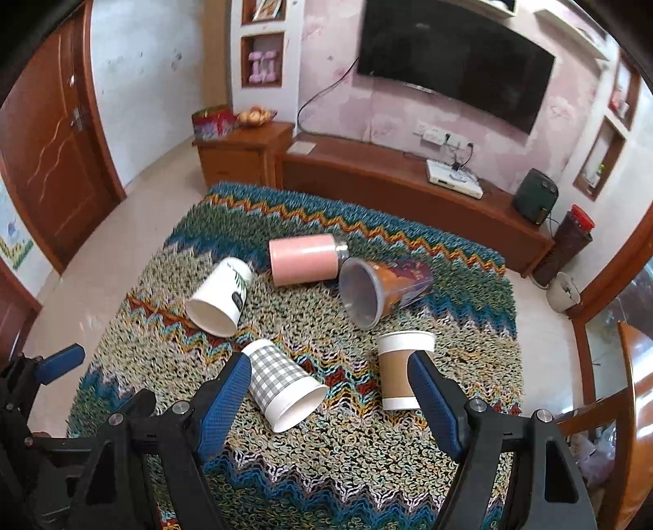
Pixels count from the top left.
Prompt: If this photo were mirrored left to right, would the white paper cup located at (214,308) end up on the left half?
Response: no

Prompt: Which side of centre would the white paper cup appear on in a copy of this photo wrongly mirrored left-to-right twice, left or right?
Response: left

